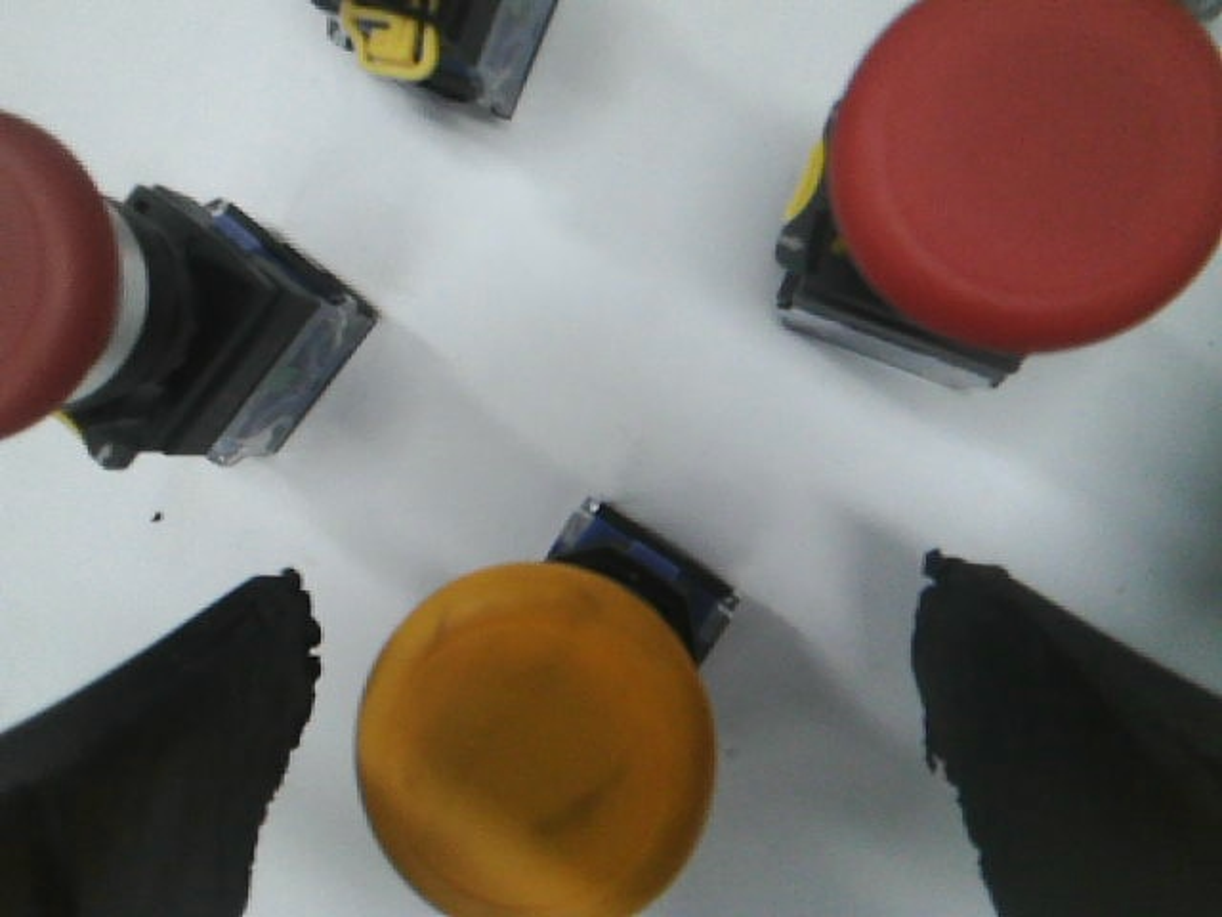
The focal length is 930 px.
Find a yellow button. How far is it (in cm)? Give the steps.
Location: (537, 744)
Endpoints: (365, 688), (715, 733)
Apparent size = √((715 − 365)² + (733 − 688)²) = 353 px
Actual size ≈ 3.7 cm
Distance = focal length × actual size ÷ apparent size = 930 × 3.7 ÷ 353 = 9.7 cm
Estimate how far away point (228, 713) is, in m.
0.088
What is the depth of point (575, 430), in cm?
17.1
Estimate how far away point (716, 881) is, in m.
0.165
